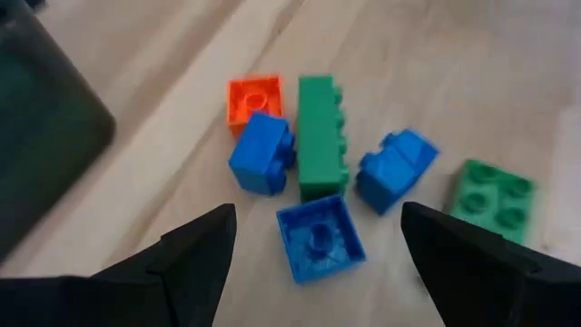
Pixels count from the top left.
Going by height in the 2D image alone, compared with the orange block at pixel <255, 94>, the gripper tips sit lower.
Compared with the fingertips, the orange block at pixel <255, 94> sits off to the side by 3.1 centimeters to the left.
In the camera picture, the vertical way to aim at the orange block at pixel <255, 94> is up.
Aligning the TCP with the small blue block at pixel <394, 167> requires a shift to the right.
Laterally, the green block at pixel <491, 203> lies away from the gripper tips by 8.0 centimeters to the right.
